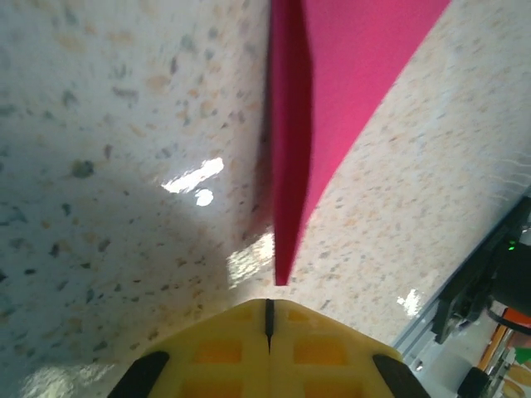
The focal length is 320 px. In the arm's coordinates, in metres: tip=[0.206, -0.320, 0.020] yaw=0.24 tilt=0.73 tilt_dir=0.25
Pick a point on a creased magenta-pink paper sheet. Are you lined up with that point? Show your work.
Creased magenta-pink paper sheet: at (340, 51)
Going straight down, the gripper lands at: (246, 297)
Gap right in the picture: about 0.028 m
Gap up in the picture: about 0.069 m
Picture right, in the arm's axes = (cos(yaw), sin(yaw)) = (cos(0.24), sin(0.24)) = (0.971, 0.238)
Picture up, in the arm's axes = (-sin(yaw), cos(yaw)) = (-0.238, 0.971)
Move = gap right * picture right + gap up * picture up = 0.028 * (0.971, 0.238) + 0.069 * (-0.238, 0.971) = (0.011, 0.074) m
Target = tip + move = (0.206, -0.320) + (0.011, 0.074) = (0.217, -0.246) m
Distance to move = sqrt(0.011^2 + 0.074^2) = 0.075 m
Lined up (within 0.02 m)? 0.075 >= 0.02, so no
